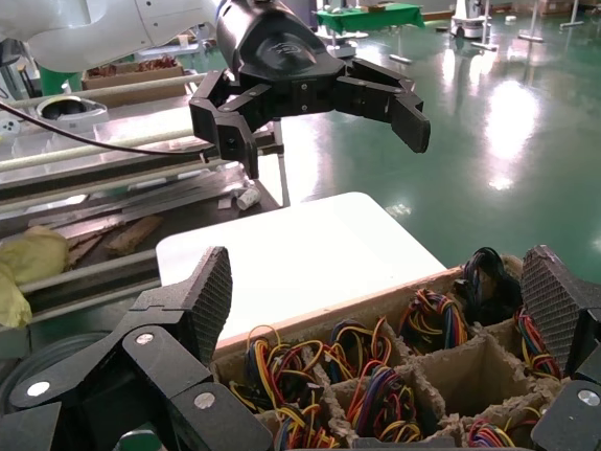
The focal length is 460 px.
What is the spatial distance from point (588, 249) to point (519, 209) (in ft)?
1.316

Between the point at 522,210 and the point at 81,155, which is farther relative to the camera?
the point at 522,210

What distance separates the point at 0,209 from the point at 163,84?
862 mm

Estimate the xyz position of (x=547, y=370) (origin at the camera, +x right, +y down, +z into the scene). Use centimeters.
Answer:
(24.7, 14.6, 43.0)

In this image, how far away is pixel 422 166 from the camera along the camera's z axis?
273.7cm

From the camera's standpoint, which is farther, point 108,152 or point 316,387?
point 108,152

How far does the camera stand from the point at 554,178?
8.145ft

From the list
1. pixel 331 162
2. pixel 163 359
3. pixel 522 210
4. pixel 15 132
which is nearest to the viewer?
pixel 163 359

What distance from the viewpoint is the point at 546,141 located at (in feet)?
9.517

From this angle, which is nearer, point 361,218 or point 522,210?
point 361,218

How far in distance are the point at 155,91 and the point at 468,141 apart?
2.027m

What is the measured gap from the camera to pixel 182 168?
4.577 feet

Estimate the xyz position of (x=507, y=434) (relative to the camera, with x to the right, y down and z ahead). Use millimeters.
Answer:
(191, 193, 399)

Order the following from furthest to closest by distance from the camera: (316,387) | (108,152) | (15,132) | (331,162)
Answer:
(331,162) > (15,132) > (108,152) > (316,387)

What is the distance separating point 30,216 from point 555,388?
1.968 m

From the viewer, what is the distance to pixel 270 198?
69.54 inches

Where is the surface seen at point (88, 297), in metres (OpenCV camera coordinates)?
(-0.650, 0.224, 1.466)

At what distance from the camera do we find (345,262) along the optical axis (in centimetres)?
101.5

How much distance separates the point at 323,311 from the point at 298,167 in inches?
94.03

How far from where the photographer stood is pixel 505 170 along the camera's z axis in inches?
102.80

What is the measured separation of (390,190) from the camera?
2524 millimetres

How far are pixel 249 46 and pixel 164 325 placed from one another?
0.899 feet

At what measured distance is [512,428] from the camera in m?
0.399
